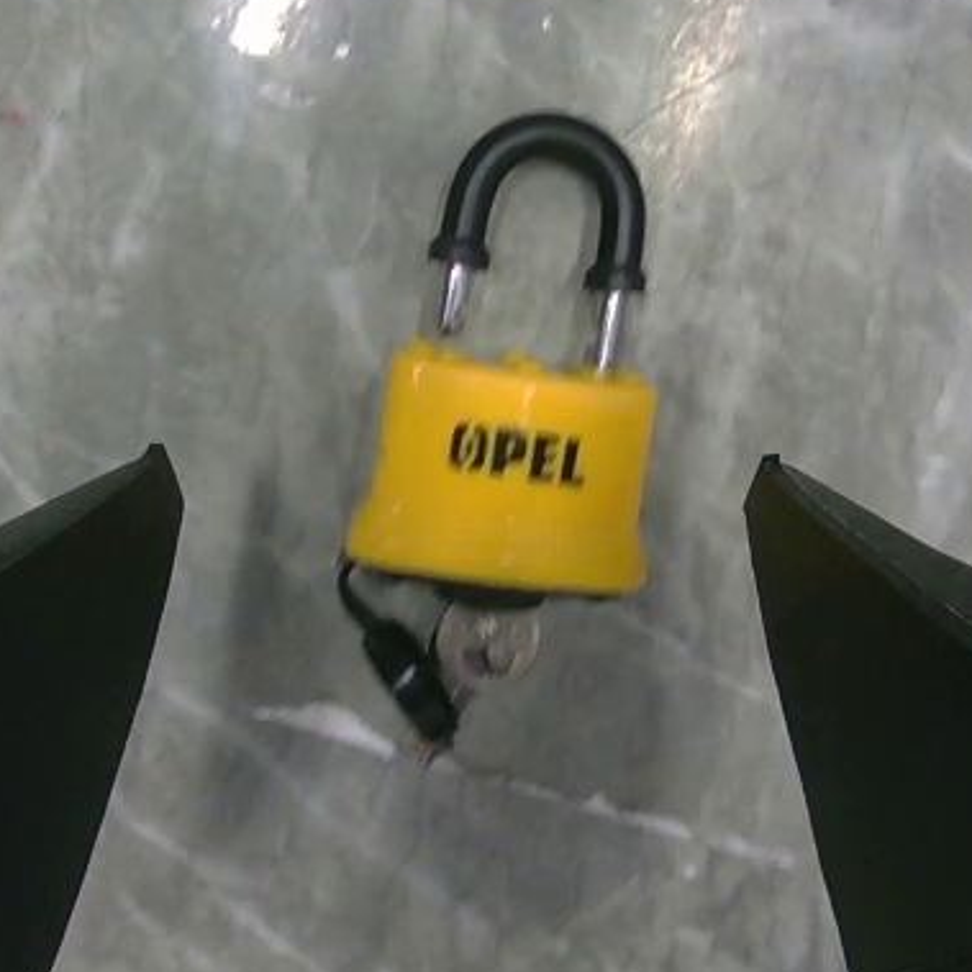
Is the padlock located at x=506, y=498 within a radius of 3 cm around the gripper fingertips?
yes
